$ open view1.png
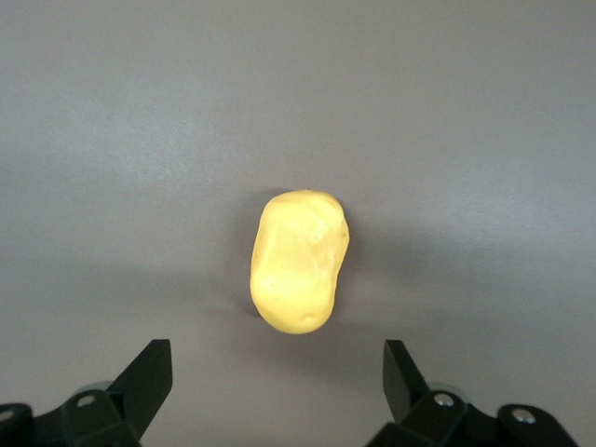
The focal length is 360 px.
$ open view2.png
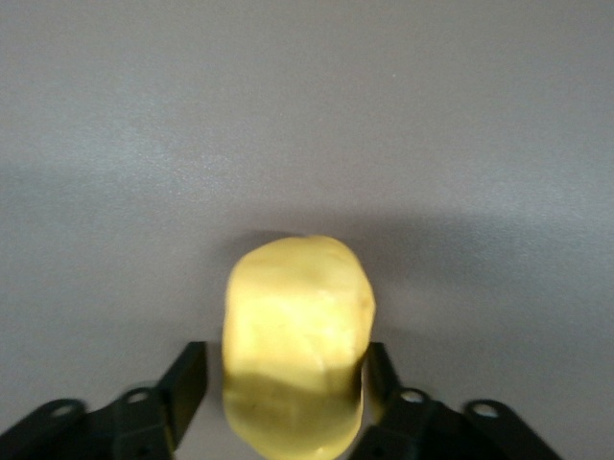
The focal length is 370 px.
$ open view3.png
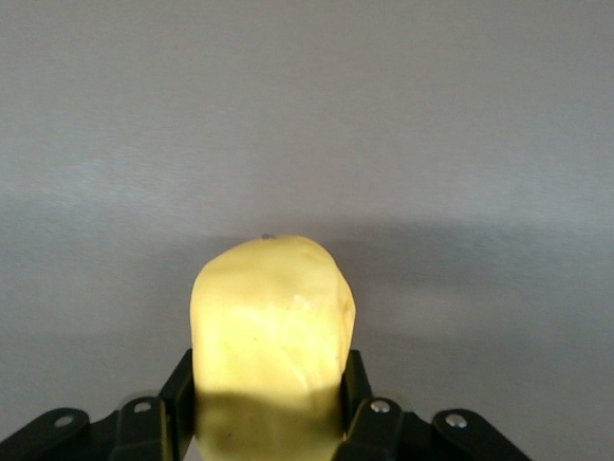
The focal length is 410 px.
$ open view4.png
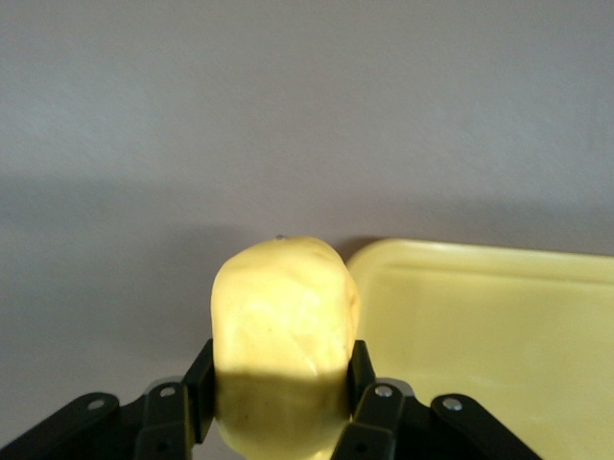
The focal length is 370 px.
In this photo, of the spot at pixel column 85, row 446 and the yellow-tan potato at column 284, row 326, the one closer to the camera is the spot at pixel column 85, row 446.
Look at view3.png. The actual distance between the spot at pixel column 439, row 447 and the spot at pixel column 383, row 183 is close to 4.5 in.
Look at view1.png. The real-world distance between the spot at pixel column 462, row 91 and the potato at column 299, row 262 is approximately 6.6 in.
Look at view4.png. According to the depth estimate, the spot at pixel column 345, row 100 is 9.4 in from the camera.
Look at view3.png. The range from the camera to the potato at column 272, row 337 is 5.2 in.
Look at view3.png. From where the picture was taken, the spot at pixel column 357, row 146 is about 7.4 in away.
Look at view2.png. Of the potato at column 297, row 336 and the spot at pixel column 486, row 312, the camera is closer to the potato at column 297, row 336.
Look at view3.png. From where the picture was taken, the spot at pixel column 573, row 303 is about 7.6 in away.
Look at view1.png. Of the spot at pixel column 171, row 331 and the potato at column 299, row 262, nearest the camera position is the potato at column 299, row 262.
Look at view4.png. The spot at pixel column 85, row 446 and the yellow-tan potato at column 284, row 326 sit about 2.6 in from each other.
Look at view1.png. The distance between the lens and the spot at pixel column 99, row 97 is 9.5 in.
